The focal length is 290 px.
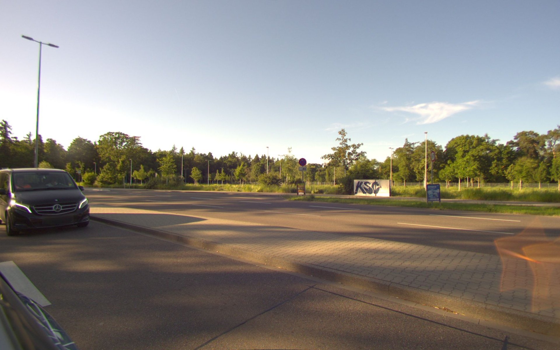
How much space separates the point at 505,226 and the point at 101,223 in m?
12.9

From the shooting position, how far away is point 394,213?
486 inches

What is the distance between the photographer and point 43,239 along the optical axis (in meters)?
7.35

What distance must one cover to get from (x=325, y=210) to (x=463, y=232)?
265 inches

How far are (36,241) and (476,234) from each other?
11.0 m

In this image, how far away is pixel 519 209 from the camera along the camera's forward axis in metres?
13.4

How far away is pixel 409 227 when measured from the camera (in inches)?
335

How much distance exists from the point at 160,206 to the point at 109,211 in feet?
15.2

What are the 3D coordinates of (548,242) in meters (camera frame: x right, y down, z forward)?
(6.03, 1.48, 6.44)

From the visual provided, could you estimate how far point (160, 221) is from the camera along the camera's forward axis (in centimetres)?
924

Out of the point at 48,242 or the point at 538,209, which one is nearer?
the point at 48,242

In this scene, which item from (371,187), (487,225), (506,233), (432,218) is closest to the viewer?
(506,233)

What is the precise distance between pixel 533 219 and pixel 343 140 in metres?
19.4

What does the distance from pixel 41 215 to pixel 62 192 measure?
3.21ft

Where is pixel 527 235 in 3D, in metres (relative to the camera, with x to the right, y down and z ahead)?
(6.17, 1.47, 7.13)

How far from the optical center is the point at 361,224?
920 centimetres

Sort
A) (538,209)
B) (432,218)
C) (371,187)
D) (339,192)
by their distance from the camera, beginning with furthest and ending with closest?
1. (339,192)
2. (371,187)
3. (538,209)
4. (432,218)

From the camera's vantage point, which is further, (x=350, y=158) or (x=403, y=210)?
(x=350, y=158)

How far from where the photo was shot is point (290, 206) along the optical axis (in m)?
15.9

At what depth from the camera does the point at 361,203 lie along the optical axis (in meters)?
17.9

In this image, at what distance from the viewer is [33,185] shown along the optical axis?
10.7m

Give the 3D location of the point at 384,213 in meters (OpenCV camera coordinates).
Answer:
(4.67, 1.63, 12.49)

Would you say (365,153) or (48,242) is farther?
(365,153)
